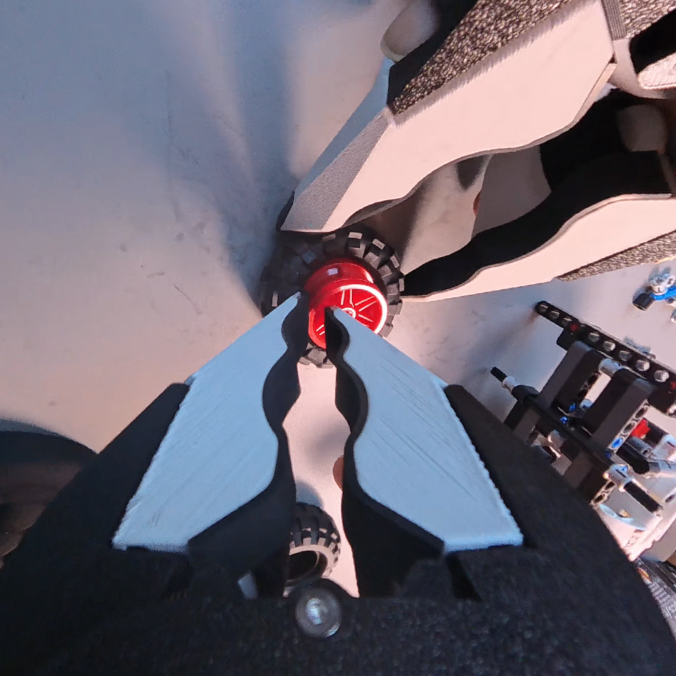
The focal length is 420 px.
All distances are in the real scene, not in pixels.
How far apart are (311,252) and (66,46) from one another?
0.292 ft

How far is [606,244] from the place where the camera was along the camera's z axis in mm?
128

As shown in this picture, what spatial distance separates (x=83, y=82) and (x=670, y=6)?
0.14m

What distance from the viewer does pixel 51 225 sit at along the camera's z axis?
0.13m

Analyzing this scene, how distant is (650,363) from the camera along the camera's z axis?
0.18m

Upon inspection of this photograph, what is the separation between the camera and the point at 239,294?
0.16 metres

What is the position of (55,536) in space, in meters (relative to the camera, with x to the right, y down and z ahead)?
(-0.043, 0.030, 0.062)

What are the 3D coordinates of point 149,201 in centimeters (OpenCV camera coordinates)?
(-6.4, -4.6, 13.7)

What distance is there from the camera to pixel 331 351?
0.417 ft

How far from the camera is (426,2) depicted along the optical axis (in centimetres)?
10.1

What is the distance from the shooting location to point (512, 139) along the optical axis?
0.10 metres

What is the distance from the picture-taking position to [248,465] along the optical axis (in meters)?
0.07

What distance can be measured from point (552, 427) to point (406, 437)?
0.471 feet

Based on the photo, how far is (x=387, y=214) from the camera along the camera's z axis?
0.17 m

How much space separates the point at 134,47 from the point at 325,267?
3.35 inches

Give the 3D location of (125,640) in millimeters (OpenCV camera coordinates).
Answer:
(-25, 36, 47)

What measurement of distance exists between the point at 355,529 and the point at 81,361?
130 millimetres

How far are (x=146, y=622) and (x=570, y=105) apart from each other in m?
0.12
